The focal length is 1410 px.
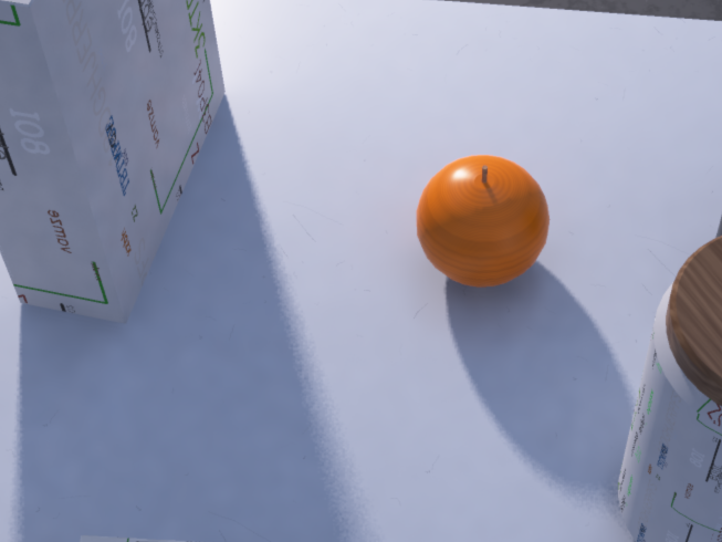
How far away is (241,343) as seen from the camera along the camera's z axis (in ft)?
2.27

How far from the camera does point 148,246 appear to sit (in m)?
0.71

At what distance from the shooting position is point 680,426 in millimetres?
526

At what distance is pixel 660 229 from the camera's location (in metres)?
0.72

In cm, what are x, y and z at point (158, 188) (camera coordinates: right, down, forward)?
(-10.2, -4.2, 71.2)

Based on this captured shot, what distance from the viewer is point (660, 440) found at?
0.55m

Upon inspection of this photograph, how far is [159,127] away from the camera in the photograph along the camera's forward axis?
2.289ft

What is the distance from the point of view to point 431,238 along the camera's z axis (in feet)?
2.22

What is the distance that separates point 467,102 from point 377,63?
0.06 meters

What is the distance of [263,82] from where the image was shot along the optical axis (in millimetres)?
798

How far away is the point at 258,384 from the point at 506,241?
0.449 feet

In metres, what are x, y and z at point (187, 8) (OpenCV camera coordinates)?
(-0.087, -0.132, 0.706)

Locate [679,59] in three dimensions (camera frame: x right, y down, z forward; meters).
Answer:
(0.178, -0.119, 0.796)

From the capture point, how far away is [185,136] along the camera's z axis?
73.9 centimetres
